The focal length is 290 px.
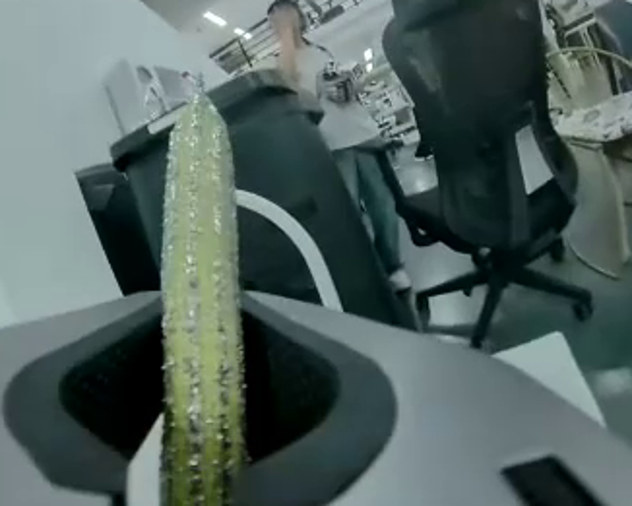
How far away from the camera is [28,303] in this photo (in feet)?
1.256

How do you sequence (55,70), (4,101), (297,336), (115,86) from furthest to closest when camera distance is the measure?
(115,86) > (55,70) > (4,101) > (297,336)

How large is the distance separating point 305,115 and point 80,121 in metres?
1.661

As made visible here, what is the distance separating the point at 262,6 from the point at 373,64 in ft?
8.780

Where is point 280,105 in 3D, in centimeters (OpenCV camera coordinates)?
(-6.7, -33.1, 61.6)

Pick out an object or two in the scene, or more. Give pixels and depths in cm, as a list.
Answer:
- sponge [200, 322]: 8.1 cm

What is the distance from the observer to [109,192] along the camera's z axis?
867 millimetres

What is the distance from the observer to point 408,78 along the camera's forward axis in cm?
65.5

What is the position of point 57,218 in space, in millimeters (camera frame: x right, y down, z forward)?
(-516, -34, 448)

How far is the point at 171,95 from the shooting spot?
1.913m

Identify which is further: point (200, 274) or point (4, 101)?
point (4, 101)

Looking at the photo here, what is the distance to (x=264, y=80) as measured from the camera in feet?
1.796

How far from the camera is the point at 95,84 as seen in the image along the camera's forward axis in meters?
1.437

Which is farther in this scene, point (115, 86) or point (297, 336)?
point (115, 86)

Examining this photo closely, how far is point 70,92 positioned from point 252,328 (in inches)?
85.39

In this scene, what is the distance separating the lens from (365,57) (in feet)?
16.529

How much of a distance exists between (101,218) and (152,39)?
2.511m

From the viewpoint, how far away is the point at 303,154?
65.1 centimetres
